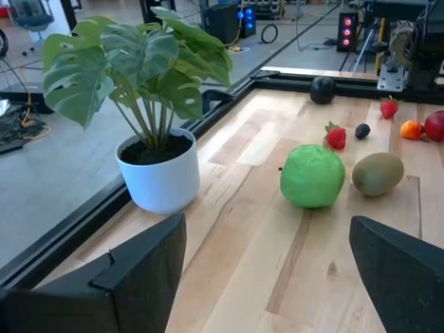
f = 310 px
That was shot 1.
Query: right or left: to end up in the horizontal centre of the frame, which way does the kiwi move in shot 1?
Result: left
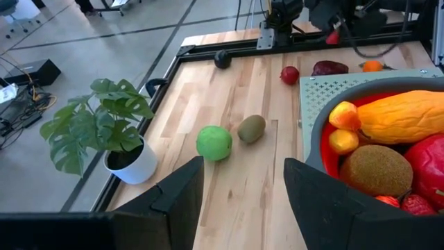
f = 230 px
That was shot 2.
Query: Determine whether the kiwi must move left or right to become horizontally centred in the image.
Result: left
